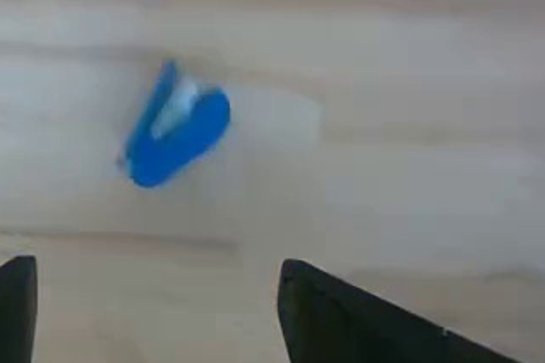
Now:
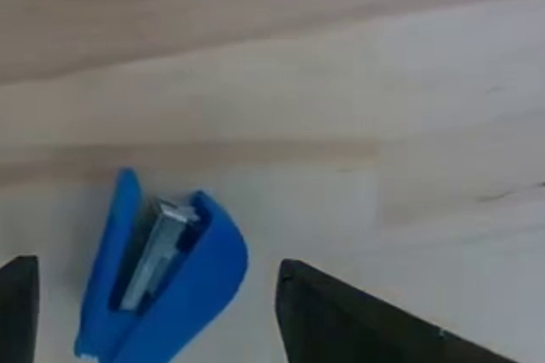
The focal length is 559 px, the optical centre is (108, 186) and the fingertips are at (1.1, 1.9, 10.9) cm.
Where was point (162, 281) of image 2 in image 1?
[177, 121]
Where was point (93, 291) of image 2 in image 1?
[137, 125]
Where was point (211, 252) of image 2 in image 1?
[207, 111]
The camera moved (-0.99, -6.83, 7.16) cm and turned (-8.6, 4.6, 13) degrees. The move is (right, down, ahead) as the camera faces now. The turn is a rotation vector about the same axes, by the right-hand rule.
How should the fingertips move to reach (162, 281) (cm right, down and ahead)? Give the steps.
In image 1: (177, 121)
Lens distortion: small
Without the rotation = (177, 121) rotated by (8.6, -4.6, -13) degrees = (107, 26)
Disparity in y = 26 - 281 = -255 px
Pixels from centre = 26 - 186 = -160 px
Depth = (focal length · move down - pixels from centre · move ahead) / disparity = (559 · (-6.83) - (-160) · 7.16) / (-255) = (-3817.97 - (-1145.6)) / (-255) = -2672.37 / (-255) = 10.5 cm
Right of the camera = (x - centre x) · depth / focal length = (162 - 108) · 10.5 / 559 = 1.0 cm
Down from the camera = (y - centre y) · depth / focal length = (281 - 186) · 10.5 / 559 = 1.8 cm
From the fingertips = (right, down, depth) - fingertips = (1.0, 1.8, 10.5) - (1.1, 1.9, 10.9) = (-0.1, -0.1, -0.4) cm
Would the fingertips close on that exact spot? yes
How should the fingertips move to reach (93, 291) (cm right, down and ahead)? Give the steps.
In image 1: (137, 125)
Lens distortion: small
Without the rotation = (137, 125) rotated by (8.6, -4.6, -13) degrees = (68, 39)
Disparity in y = 39 - 291 = -252 px
Pixels from centre = 39 - 186 = -147 px
Depth = (focal length · move down - pixels from centre · move ahead) / disparity = (559 · (-6.83) - (-147) · 7.16) / (-252) = (-3817.97 - (-1052.52)) / (-252) = -2765.45 / (-252) = 11.0 cm
Right of the camera = (x - centre x) · depth / focal length = (93 - 108) · 11.0 / 559 = -0.3 cm
Down from the camera = (y - centre y) · depth / focal length = (291 - 186) · 11.0 / 559 = 2.1 cm
From the fingertips = (right, down, depth) - fingertips = (-0.3, 2.1, 11.0) - (1.1, 1.9, 10.9) = (-1.4, 0.2, 0.1) cm
Would the fingertips close on that exact spot? yes
